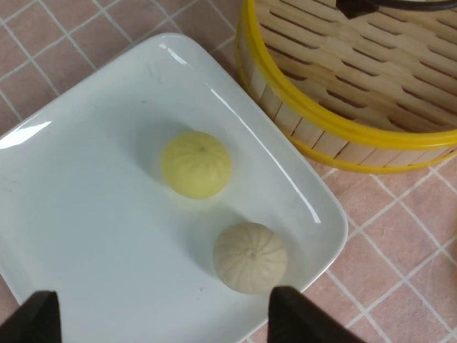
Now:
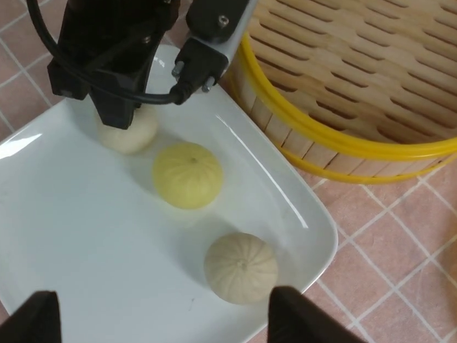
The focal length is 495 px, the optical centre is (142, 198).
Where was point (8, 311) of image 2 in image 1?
[17, 300]
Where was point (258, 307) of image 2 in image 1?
[266, 296]
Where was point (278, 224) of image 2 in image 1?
[287, 214]
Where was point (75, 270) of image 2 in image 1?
[83, 259]
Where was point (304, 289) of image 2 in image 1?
[310, 282]
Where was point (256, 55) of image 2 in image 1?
[266, 42]
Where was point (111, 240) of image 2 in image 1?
[119, 230]
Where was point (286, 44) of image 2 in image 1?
[297, 32]
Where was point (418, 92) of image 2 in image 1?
[430, 81]
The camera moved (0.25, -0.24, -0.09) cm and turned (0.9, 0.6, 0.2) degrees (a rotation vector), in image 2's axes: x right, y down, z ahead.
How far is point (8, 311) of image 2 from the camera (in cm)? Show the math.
Match in image 1: (17, 300)
Lens distortion: small
Corrected for the turn = (17, 300) rotated by (-0.9, -0.6, -0.2) degrees = (11, 309)
Shift in x = 11 − 8 = 3 px, too small to triangulate
Depth ≈ 38.8 cm
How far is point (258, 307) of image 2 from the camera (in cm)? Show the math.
Match in image 1: (266, 296)
Lens distortion: small
Corrected for the turn = (266, 296) rotated by (-0.9, -0.6, -0.2) degrees = (261, 303)
Shift in y = 303 − 307 = -4 px, too small to triangulate
Depth ≈ 37.7 cm
